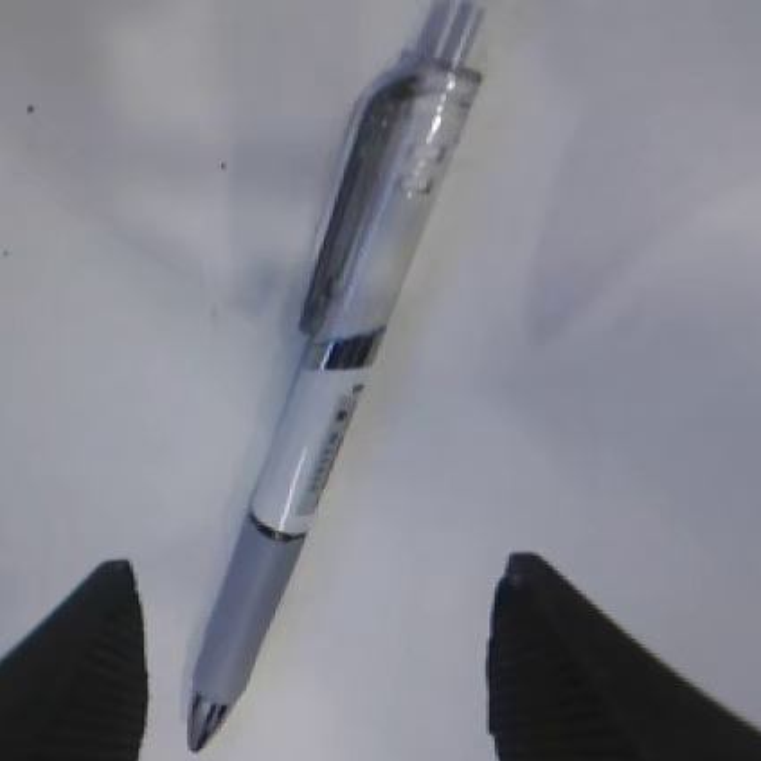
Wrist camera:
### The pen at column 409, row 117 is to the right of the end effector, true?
Yes

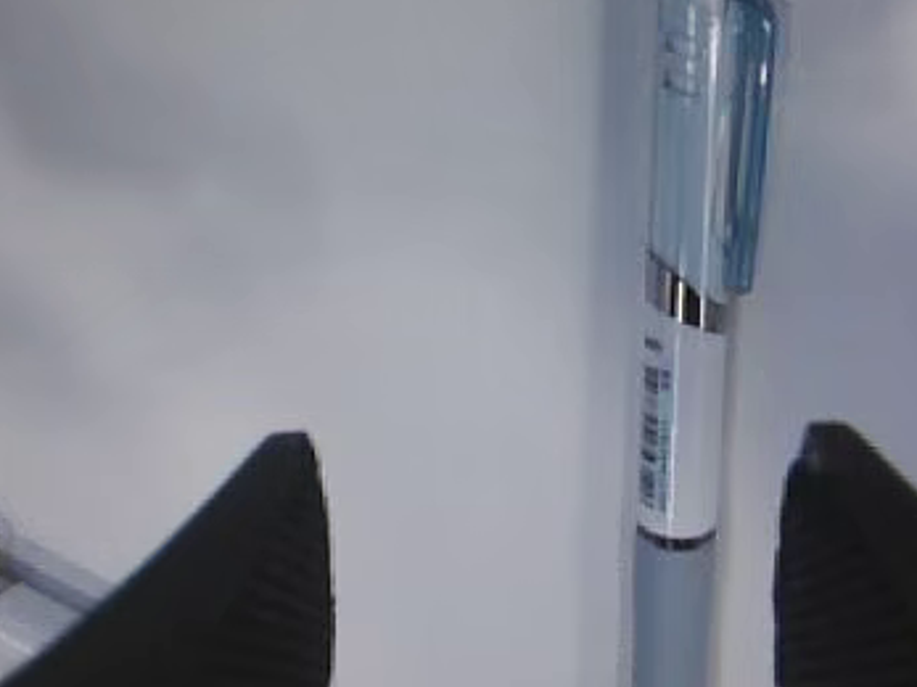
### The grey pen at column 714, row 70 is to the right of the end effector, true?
Yes

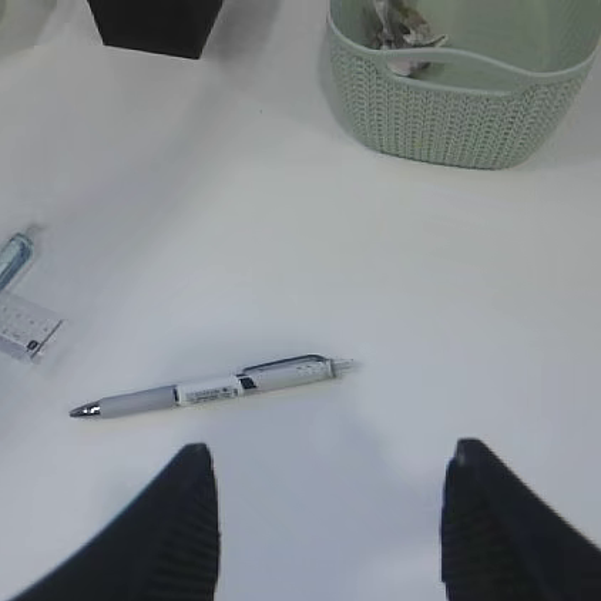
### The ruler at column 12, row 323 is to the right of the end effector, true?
No

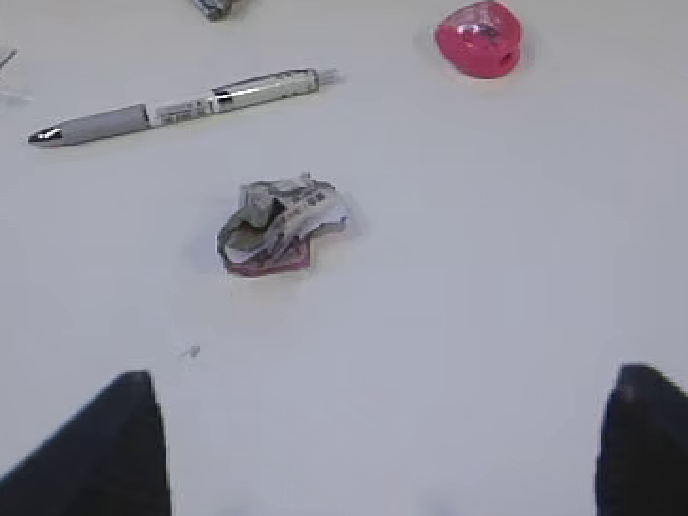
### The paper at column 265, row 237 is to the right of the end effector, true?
No

